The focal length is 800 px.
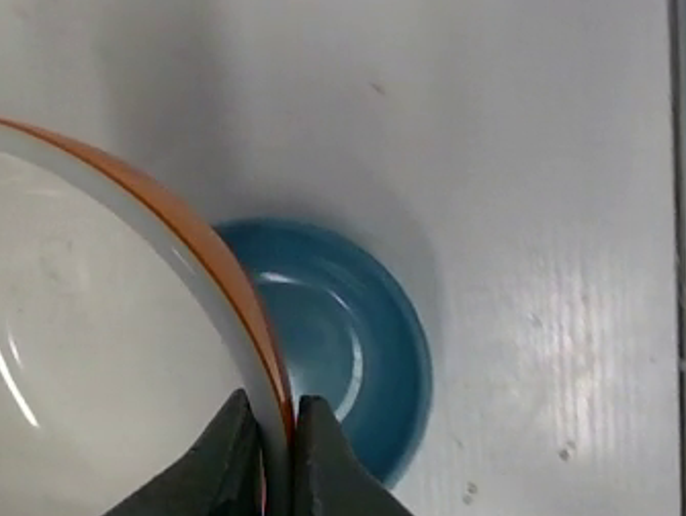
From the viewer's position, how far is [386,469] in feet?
0.944

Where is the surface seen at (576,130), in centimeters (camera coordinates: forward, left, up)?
(31.5, -9.0, 4.9)

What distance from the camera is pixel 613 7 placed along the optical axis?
31.2 cm

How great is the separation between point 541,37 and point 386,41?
5.9cm

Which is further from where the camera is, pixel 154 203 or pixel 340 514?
pixel 154 203

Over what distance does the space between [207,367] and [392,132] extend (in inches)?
7.00

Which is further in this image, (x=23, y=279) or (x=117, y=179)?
(x=23, y=279)

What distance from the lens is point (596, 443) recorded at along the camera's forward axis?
321 millimetres

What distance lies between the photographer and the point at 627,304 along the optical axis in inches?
12.52

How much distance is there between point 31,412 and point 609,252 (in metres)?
0.227

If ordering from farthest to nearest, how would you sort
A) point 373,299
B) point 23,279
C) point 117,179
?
1. point 373,299
2. point 23,279
3. point 117,179

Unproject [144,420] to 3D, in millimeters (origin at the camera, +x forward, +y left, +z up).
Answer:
(171, 43, -35)

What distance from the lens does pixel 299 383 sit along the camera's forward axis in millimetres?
320

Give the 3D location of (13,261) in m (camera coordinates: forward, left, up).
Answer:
(0.163, 0.068, -0.001)

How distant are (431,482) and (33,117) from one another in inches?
8.64

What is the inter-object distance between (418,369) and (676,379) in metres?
0.108

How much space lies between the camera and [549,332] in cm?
32.0

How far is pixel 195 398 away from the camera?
165 mm

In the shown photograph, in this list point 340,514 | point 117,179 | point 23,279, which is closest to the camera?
point 340,514

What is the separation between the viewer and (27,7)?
1.055 feet

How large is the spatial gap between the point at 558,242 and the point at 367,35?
0.109 metres

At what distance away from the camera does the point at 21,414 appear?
17.4cm

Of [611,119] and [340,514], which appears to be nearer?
[340,514]
